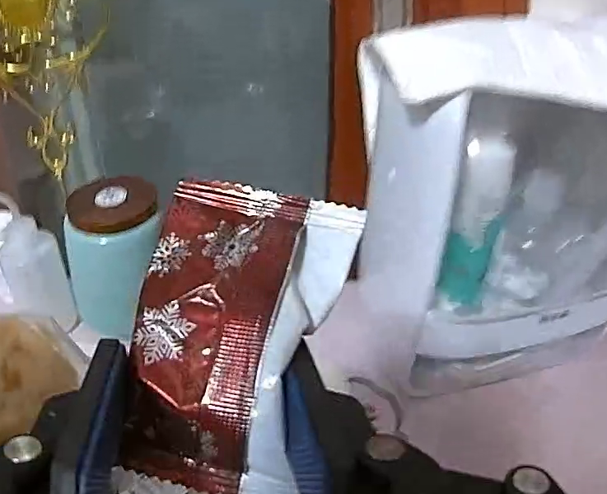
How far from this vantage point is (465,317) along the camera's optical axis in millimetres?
360

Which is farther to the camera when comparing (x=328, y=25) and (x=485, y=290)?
(x=328, y=25)

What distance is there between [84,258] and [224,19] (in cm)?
25.6

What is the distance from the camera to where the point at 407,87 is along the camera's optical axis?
0.292 meters

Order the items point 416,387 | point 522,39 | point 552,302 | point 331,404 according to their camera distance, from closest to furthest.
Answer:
point 331,404 → point 522,39 → point 552,302 → point 416,387

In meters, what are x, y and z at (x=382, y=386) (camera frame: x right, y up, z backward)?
(0.076, -0.126, -0.448)

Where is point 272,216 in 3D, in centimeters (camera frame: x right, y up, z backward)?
(-0.7, 0.7, -11.9)

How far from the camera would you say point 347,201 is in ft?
1.747

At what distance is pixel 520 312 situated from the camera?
1.207 ft

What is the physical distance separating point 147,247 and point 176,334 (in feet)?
1.137

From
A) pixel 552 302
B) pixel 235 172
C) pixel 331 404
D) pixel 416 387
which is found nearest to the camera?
pixel 331 404

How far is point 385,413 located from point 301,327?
0.343m

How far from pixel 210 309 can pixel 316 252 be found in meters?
0.031

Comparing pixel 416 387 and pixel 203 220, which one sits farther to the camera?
pixel 416 387

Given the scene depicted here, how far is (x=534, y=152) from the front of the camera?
33.9cm

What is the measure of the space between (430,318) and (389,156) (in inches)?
4.85

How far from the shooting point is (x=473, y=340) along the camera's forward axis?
373 millimetres

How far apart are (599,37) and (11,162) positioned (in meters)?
0.589

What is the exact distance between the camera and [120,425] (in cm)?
9.7

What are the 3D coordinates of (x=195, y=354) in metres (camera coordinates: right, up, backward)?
(-0.022, -0.023, -0.103)

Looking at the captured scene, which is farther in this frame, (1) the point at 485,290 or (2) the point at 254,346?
(1) the point at 485,290

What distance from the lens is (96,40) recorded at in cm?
42.1

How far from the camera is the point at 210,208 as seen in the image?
0.383 feet
